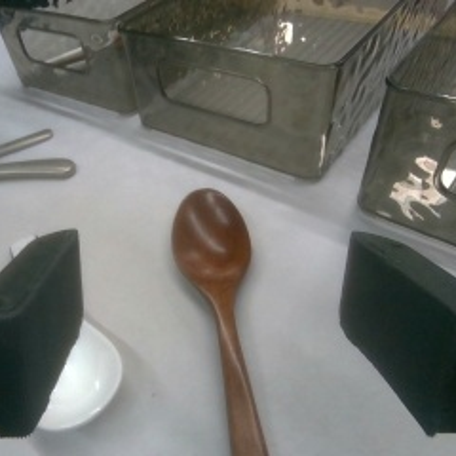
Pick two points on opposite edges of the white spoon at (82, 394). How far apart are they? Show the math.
True size ≈ 4.0 cm
Opposite edges: (68, 428), (107, 338)
Size in pixels = √((107 − 68)² + (428 − 338)²) = 98 px
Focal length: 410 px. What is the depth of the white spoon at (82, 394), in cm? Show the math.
Distance from the camera = focal length × true size / size in pixels = 410 × 4.0 / 98 = 16.7 cm
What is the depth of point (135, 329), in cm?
20.3
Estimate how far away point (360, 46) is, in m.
0.217
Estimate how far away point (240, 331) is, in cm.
19.5
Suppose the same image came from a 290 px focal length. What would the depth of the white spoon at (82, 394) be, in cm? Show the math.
Distance from the camera = focal length × true size / size in pixels = 290 × 4.0 / 98 = 11.8 cm
